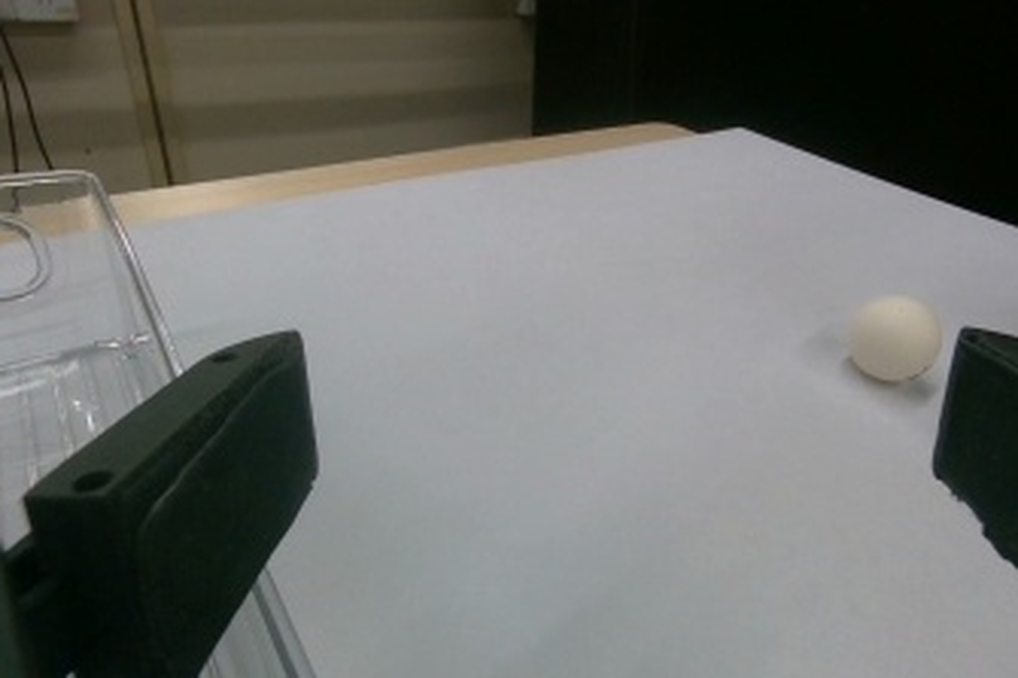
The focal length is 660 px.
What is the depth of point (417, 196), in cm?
43.3
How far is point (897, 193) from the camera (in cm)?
54.5
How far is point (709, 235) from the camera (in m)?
0.431
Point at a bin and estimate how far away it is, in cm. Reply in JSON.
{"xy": [4, 345], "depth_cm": 25.1}
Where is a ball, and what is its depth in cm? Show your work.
Pixel: (891, 339)
Edge pixels: (893, 296), (893, 384)
Span in the image = 384 - 296 = 88 px
True span: about 4.0 cm
Depth = focal length * true span / span in the image = 660 * 4.0 / 88 = 30.0 cm
